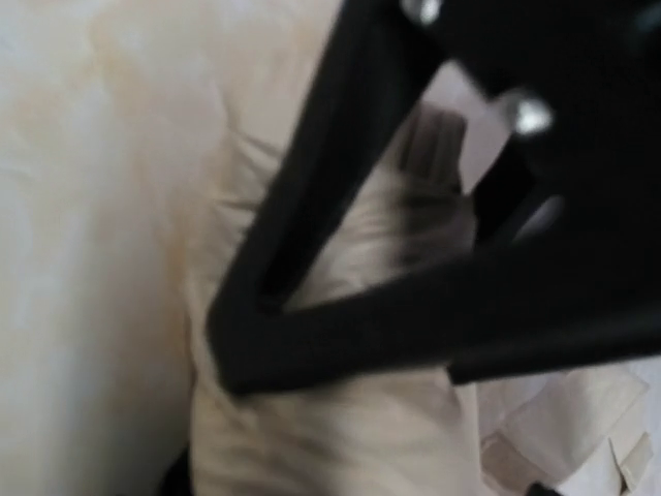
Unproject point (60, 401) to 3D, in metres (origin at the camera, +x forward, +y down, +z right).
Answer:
(0.101, 0.032, -0.055)

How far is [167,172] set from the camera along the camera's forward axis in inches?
4.56

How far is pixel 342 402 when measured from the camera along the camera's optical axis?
76mm

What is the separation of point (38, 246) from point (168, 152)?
0.04 meters

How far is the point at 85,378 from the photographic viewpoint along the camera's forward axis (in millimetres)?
104

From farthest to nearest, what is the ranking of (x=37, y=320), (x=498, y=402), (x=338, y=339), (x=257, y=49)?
(x=498, y=402), (x=257, y=49), (x=37, y=320), (x=338, y=339)

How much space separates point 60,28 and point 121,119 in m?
0.02

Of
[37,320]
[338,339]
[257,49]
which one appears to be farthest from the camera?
[257,49]

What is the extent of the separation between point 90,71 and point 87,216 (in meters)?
0.03

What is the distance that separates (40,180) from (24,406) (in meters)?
0.05

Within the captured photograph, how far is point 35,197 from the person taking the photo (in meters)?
0.10

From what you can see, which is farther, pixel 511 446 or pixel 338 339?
pixel 511 446

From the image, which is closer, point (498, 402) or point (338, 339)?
point (338, 339)

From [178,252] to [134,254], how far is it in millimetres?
10

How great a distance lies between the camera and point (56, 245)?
10.1cm

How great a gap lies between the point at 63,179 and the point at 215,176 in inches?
1.38

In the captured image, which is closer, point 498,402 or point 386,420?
point 386,420

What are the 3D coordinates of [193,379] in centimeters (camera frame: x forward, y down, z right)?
(11.5, 3.0, -3.0)

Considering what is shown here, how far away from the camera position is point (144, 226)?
11.3cm

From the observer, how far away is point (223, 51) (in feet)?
0.41

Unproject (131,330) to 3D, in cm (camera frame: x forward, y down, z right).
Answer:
(11.1, 1.8, -4.2)

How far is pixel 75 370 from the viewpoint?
0.10 metres

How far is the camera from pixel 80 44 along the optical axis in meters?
0.10
